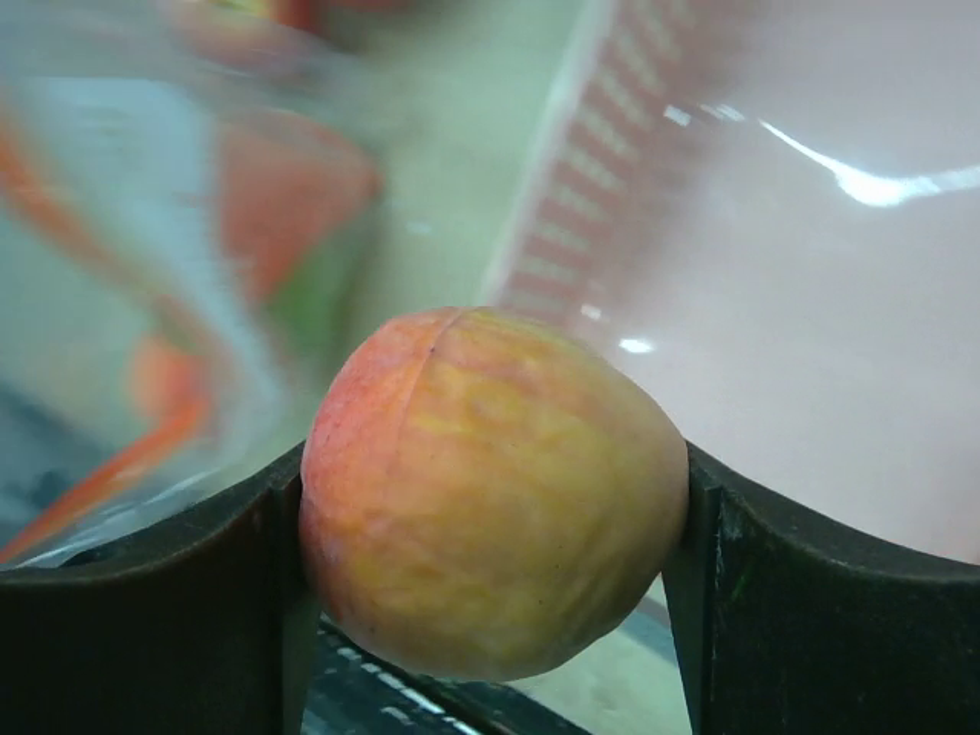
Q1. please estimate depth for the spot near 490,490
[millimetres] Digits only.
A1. 92

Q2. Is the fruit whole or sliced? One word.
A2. Whole

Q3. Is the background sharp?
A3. No, it's blurry.

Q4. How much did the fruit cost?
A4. The photo can't show what the fruit cost.

